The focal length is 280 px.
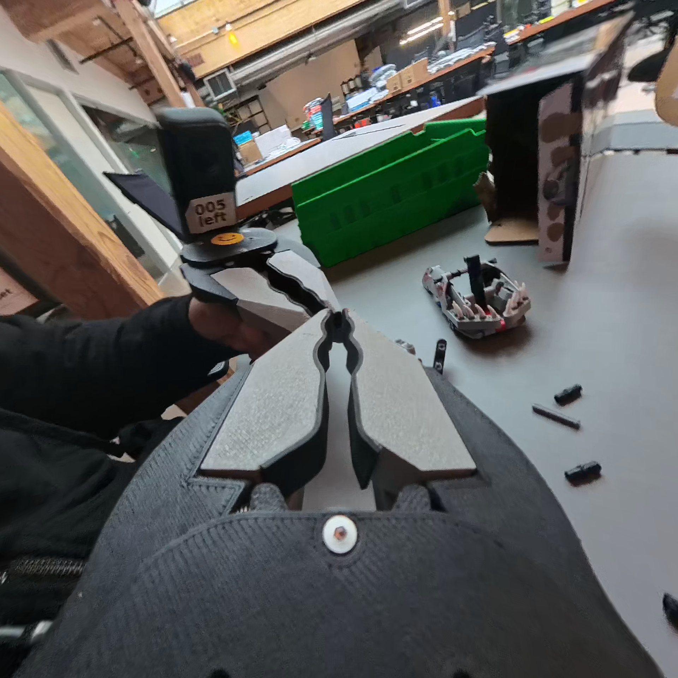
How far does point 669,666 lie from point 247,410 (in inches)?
6.64

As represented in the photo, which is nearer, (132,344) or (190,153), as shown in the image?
(190,153)

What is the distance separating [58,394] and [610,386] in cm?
47.3

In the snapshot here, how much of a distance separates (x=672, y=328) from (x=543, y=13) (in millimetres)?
5659

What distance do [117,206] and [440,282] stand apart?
4888 millimetres

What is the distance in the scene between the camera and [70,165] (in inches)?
133.22

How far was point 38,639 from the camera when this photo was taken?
0.468ft

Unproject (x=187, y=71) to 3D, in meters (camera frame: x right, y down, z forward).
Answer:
(-2.643, -4.662, 4.958)

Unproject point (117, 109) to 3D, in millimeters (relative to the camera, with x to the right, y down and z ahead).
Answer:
(-3458, -3585, 4439)

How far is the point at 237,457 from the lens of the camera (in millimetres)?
67

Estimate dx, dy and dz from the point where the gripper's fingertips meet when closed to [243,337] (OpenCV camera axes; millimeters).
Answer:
(-74, 13, 70)

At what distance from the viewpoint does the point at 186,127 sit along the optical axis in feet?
0.574

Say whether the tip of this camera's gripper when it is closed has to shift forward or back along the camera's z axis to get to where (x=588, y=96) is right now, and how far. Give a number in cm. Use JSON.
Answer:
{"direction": "forward", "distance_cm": 6.0}

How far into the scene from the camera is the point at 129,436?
10.59 inches

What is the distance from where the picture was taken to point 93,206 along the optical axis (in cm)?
368.2

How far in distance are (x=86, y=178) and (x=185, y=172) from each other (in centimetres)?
482.0

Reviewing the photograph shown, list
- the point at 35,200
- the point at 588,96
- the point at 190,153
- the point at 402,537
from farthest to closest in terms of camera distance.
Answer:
the point at 35,200, the point at 588,96, the point at 190,153, the point at 402,537

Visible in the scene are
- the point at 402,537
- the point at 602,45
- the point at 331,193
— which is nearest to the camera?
the point at 402,537

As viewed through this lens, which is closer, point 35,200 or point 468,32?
point 35,200

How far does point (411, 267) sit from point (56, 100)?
5375 millimetres

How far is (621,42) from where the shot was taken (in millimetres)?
304

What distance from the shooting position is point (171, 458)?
6.6 cm

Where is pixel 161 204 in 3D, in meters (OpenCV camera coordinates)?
(-0.731, -0.553, 1.170)

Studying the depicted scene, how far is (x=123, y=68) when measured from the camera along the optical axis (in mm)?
4930

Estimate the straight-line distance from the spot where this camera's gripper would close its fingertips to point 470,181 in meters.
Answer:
0.382

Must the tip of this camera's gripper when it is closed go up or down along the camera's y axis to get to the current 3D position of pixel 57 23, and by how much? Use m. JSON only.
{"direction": "up", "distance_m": 3.555}

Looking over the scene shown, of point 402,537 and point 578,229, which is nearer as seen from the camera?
point 402,537
